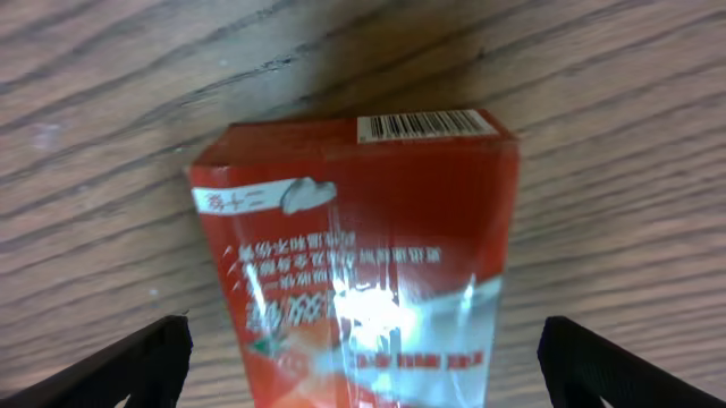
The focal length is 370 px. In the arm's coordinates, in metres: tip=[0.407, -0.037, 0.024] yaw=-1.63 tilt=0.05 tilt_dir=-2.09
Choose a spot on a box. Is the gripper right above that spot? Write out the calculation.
Box: pixel (354, 207)
Going straight down, the gripper lands at: (358, 335)
Gap right in the picture ≈ -0.001 m
Gap up in the picture ≈ 0.036 m
Picture right, in the arm's axes = (cos(yaw), sin(yaw)) = (cos(-1.63), sin(-1.63)) = (-0.059, -0.998)
Picture up, in the arm's axes = (-sin(yaw), cos(yaw)) = (0.998, -0.059)
Move = gap right × picture right + gap up × picture up = -0.001 × (-0.059, -0.998) + 0.036 × (0.998, -0.059) = (0.036, -0.001) m
Goal = tip + move = (0.407, -0.037) + (0.036, -0.001) = (0.443, -0.038) m
Length of the move = √(0.036² + (-0.001)²) = 0.036 m
Lined up (within 0.02 m)? 0.036 ≥ 0.02, so no
